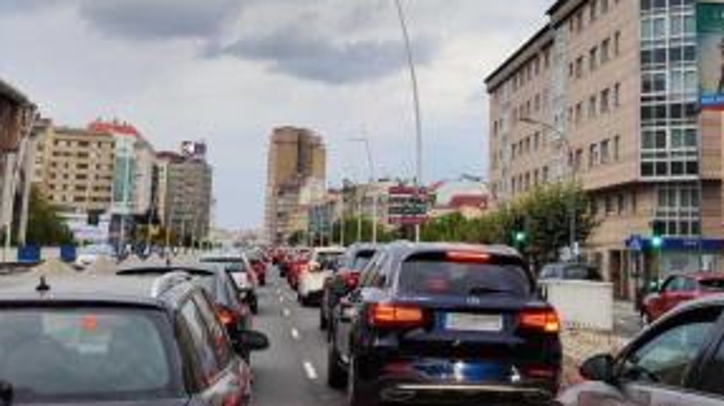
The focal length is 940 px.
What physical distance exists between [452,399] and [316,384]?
4628 mm

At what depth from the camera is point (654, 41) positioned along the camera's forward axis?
54177 mm

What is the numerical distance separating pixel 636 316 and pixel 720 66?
78.9 ft

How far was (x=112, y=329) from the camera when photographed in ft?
14.1

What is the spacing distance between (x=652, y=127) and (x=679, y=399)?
173 feet

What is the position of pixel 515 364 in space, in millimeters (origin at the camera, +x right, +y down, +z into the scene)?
(1361, 1424, 8153)

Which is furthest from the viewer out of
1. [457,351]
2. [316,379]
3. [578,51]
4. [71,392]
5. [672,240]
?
[578,51]

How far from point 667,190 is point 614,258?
605cm

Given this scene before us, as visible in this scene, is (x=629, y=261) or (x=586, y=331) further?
(x=629, y=261)

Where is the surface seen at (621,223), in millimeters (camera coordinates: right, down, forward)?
(16092, 1241, 56646)

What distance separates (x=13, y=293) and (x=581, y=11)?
6462 centimetres

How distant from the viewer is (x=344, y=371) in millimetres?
12028

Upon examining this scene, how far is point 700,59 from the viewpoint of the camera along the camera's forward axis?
10766 mm

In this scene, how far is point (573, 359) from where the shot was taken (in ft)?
50.1

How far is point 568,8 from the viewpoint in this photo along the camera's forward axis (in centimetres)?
6711

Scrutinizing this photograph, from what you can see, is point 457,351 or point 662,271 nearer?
point 457,351

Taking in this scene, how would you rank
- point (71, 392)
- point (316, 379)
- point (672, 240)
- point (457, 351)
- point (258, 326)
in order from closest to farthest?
point (71, 392) → point (457, 351) → point (316, 379) → point (258, 326) → point (672, 240)

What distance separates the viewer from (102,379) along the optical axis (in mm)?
4016

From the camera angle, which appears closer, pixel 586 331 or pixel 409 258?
pixel 409 258

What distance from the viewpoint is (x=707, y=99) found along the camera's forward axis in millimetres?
10836

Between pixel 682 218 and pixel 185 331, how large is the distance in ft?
172

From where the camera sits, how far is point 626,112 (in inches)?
2222

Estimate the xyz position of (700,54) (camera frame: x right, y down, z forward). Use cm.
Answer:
(399, -176, 1073)
